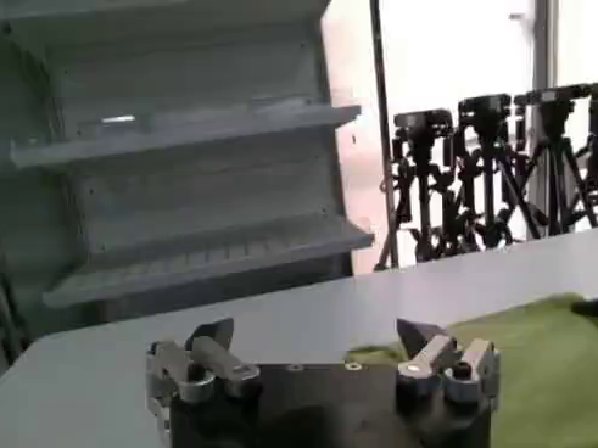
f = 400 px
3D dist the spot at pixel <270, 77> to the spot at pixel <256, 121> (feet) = 1.4
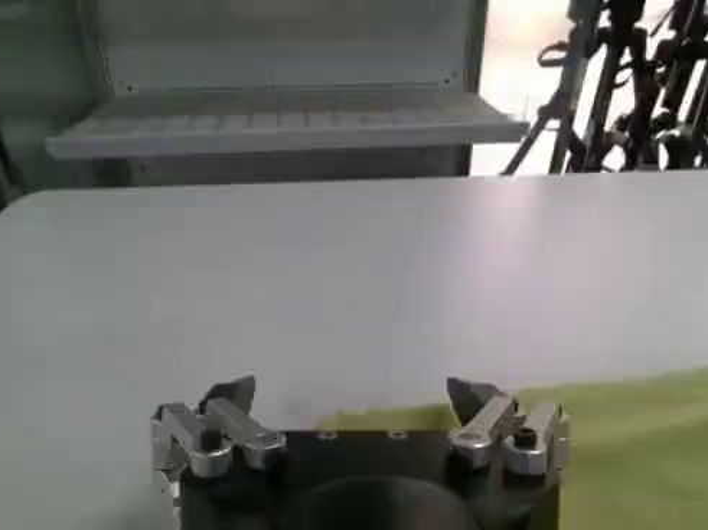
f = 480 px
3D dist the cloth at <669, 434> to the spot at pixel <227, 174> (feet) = 3.8
